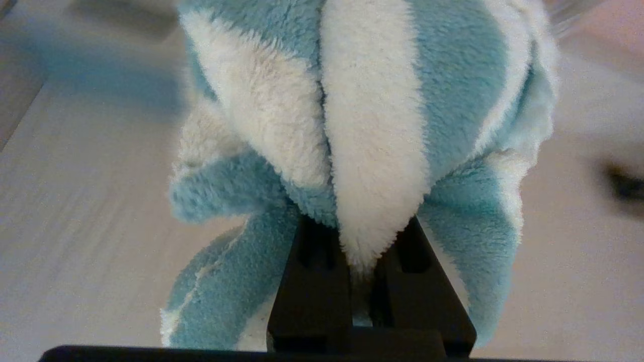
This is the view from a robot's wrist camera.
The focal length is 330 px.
- real distance the surface at <139, 20> to the surface at <104, 51>: 4.4 centimeters.
- the surface at <139, 20> depth (from camera): 31.6 centimeters.
- the surface at <104, 51> distance to camera: 30.6 centimeters.
- the surface at <117, 41> depth from viewpoint: 30.5 centimeters.
- viewer distance to the surface at <66, 58>: 31.9 centimeters.
- the surface at <80, 64> distance to camera: 32.4 centimeters.
- the surface at <64, 32> depth from viewpoint: 29.4 centimeters.
